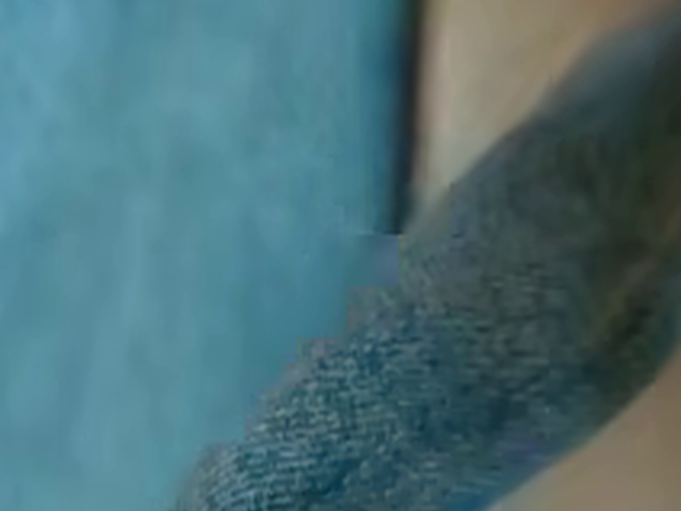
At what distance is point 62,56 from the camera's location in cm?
23.6

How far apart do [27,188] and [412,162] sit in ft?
0.302

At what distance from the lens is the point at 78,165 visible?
9.43 inches

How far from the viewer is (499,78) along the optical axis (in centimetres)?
22.1

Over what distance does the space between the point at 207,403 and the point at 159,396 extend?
0.012 m

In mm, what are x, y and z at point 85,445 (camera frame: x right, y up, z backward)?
(-62, -45, -249)

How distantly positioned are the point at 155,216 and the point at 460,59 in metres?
0.077

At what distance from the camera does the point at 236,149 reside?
23.1cm

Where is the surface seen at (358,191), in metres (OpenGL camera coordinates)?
(0.003, 0.014, -0.227)

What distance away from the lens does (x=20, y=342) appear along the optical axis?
250 mm

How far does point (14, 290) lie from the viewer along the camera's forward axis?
24.8 cm

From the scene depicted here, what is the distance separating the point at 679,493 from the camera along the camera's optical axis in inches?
8.98

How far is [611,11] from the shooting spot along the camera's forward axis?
0.707 ft

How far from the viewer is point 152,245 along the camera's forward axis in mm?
239

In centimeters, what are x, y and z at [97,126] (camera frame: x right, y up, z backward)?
(-5.7, 3.0, -23.7)
